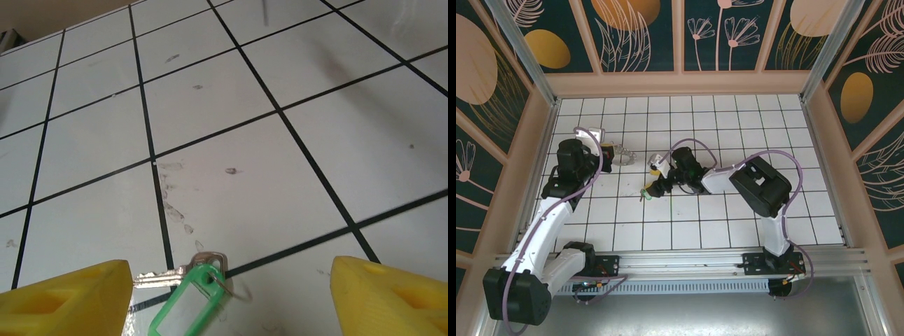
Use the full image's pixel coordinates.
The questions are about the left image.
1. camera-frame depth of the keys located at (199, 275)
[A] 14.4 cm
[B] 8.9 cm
A
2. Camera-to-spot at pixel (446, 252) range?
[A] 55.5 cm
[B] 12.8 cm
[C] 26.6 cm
B
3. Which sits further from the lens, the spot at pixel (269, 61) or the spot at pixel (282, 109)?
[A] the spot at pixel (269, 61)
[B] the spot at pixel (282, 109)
A
